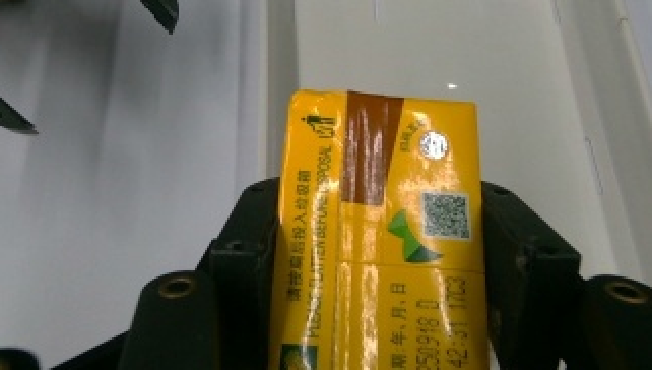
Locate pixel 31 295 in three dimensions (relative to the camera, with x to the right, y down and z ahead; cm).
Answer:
(-14.8, 5.6, 22.3)

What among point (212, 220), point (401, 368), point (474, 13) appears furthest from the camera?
point (474, 13)

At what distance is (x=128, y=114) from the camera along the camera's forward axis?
26.0cm

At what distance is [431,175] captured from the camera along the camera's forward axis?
87 mm

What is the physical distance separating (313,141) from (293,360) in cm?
4.2

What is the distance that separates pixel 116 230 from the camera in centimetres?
23.7

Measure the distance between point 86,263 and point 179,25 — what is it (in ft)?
0.51

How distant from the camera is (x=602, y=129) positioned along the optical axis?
25.9 cm

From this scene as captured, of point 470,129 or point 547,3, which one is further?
point 547,3

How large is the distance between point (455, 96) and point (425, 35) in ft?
0.16

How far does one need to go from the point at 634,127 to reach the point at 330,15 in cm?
19.0

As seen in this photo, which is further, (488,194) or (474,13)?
(474,13)

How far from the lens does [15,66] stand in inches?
10.50

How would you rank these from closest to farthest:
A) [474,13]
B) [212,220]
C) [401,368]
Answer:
[401,368]
[212,220]
[474,13]

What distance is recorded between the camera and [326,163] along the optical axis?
0.09 metres

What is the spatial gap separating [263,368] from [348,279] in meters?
0.02

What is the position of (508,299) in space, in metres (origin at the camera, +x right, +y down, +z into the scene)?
(0.031, 0.020, 0.075)

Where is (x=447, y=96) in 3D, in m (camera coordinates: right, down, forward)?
(0.075, -0.054, 0.269)

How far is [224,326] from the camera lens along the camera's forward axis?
7.4 cm

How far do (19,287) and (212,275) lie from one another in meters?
0.21

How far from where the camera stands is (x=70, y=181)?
0.802ft

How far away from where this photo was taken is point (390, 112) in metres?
0.09

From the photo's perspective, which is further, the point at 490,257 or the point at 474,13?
the point at 474,13
